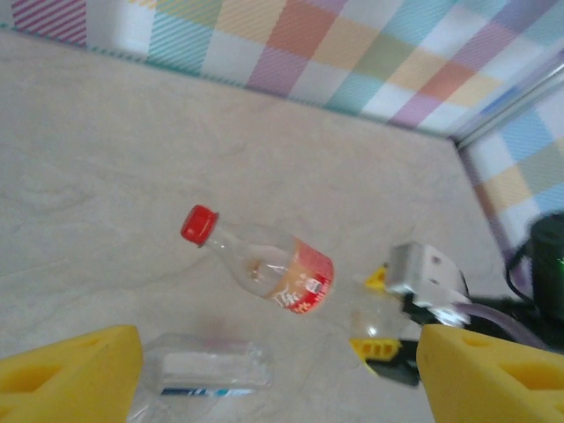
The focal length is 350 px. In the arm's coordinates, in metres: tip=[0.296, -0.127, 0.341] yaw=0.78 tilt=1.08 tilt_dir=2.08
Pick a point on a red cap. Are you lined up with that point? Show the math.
Red cap: pixel (198, 225)
Where the gripper would land, going straight down: (132, 405)
Offset right in the picture ≈ 0.005 m
Offset up in the picture ≈ 0.115 m
Picture right, in the arm's axes = (cos(yaw), sin(yaw)) = (cos(0.78), sin(0.78)) = (0.711, 0.703)
Picture up, in the arm's axes = (-sin(yaw), cos(yaw)) = (-0.703, 0.711)
Move = offset right × picture right + offset up × picture up = 0.005 × (0.711, 0.703) + 0.115 × (-0.703, 0.711) = (-0.077, 0.085) m
New position = tip + move = (0.296, -0.127) + (-0.077, 0.085) = (0.219, -0.042) m
Length of the move = √((-0.077)² + 0.085²) = 0.115 m
Lined up (within 0.02 m)? 0.115 ≥ 0.02, so no
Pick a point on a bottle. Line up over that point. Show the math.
Bottle: pixel (270, 263)
Where the gripper would land, going straight down: (132, 405)
Offset right in the picture ≈ 0.067 m
Offset up in the picture ≈ 0.094 m
Picture right, in the arm's axes = (cos(yaw), sin(yaw)) = (cos(0.78), sin(0.78)) = (0.711, 0.703)
Picture up, in the arm's axes = (-sin(yaw), cos(yaw)) = (-0.703, 0.711)
Move = offset right × picture right + offset up × picture up = 0.067 × (0.711, 0.703) + 0.094 × (-0.703, 0.711) = (-0.018, 0.114) m
New position = tip + move = (0.296, -0.127) + (-0.018, 0.114) = (0.278, -0.013) m
Length of the move = √((-0.018)² + 0.114²) = 0.115 m
Lined up before moving (within 0.02 m)? 0.115 ≥ 0.02, so no
